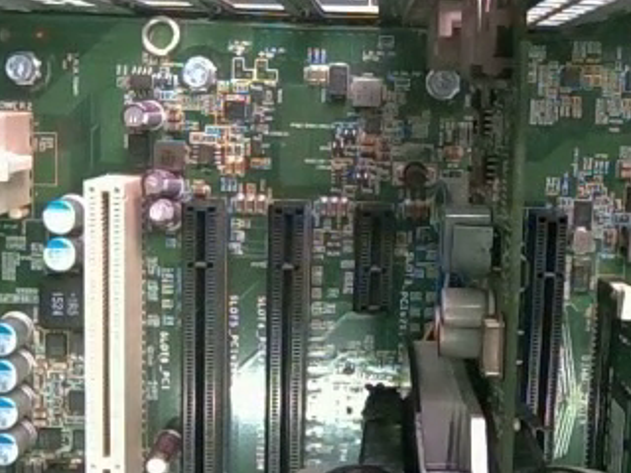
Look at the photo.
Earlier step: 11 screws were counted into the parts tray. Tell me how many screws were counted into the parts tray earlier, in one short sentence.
11 screws were counted into the parts tray.

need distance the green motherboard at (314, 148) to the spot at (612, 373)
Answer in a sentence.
Between the green motherboard at (314, 148) and the spot at (612, 373), the distance is 90 mm.

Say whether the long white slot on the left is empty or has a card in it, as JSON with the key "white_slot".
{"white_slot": "empty"}

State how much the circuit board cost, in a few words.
Can't tell from the photo.

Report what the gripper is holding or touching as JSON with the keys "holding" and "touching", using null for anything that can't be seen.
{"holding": null, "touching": null}

